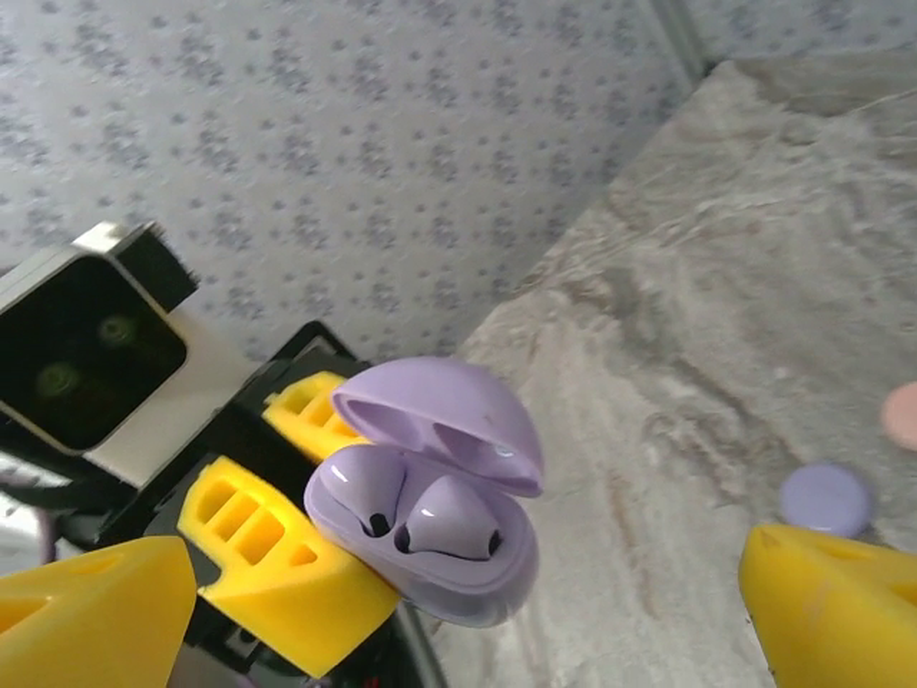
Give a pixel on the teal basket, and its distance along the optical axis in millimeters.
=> no teal basket visible
From this vantage point, how far off is the lavender round disc at (x=827, y=496)? Report lengths in millimeters.
=> about 340mm
